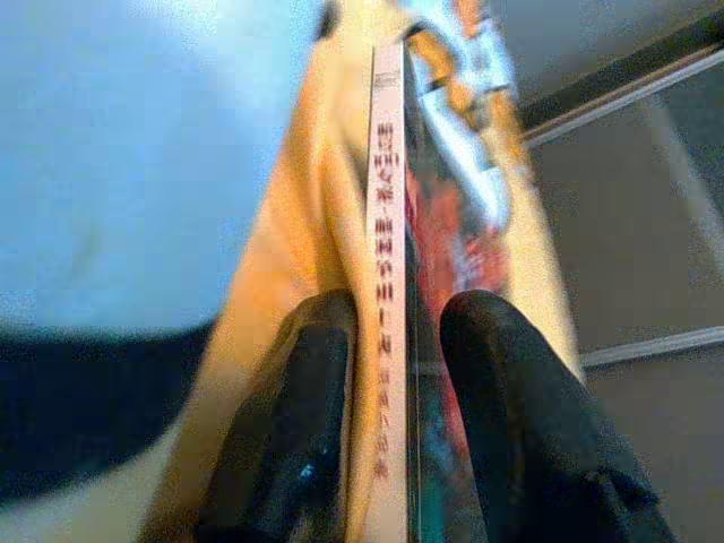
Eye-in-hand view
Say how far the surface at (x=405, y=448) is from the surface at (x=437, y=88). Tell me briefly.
Somewhere around 18.6cm.
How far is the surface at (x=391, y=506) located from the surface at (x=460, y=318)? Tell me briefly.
It's about 3.6cm.
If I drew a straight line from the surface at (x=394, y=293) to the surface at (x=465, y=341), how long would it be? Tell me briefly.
Approximately 2.7cm.
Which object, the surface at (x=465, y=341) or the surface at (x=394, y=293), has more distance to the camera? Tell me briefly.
Farther: the surface at (x=394, y=293)
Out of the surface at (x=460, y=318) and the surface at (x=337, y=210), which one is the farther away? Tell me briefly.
The surface at (x=337, y=210), I'd say.
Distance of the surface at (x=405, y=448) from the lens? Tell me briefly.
It's roughly 8.9cm from the lens.
